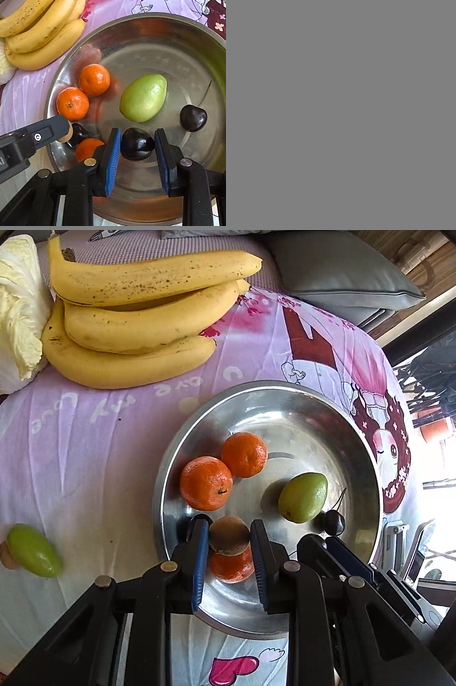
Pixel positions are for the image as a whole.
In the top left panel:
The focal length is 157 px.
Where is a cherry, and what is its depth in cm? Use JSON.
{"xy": [193, 117], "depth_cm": 13.7}
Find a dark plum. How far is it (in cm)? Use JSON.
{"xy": [137, 147], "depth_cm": 11.1}
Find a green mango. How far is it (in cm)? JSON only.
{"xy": [144, 98], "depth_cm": 14.0}
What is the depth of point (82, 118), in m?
0.188
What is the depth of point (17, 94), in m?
0.236
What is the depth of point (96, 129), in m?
0.179
